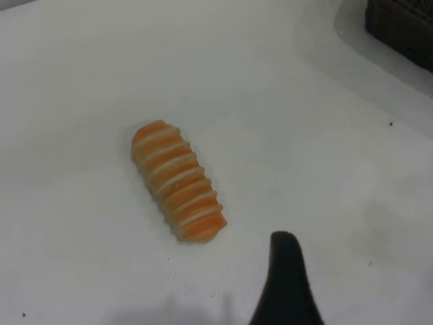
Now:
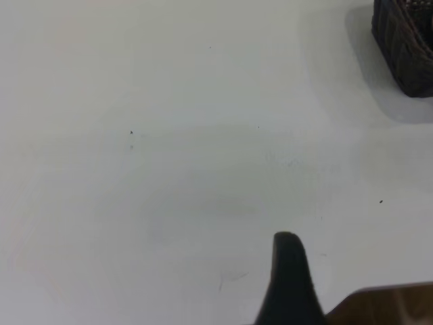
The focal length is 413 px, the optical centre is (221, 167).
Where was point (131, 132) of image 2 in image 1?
[22, 314]
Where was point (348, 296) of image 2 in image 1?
out of view
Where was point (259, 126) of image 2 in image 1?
[168, 257]
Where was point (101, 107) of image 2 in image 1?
out of view
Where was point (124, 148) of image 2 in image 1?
out of view
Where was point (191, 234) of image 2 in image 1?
out of view
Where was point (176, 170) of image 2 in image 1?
out of view
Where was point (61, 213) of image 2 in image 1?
out of view
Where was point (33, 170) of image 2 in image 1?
out of view
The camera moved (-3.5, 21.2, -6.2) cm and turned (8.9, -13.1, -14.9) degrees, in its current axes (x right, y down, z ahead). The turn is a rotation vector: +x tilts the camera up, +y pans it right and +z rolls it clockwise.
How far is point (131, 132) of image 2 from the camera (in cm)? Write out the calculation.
In image 1: (22, 314)
Lens distortion: small
Corrected for the turn = (22, 314) rotated by (-8.9, 13.1, 14.9) degrees = (83, 329)
Parallax in y = 329 - 132 = 197 px
Pixels from centre = 329 - 167 = 162 px
Depth = (focal length × move down - pixels from centre × move ahead) / parallax = (413 × 21.2 - 162 × (-6.2)) / 197 = (8755.6 - (-1004.4)) / 197 = 9760 / 197 = 49.5 cm
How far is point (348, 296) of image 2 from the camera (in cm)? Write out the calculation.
In image 1: out of view, so can't triangulate
Depth by eye ≈ 41.2 cm
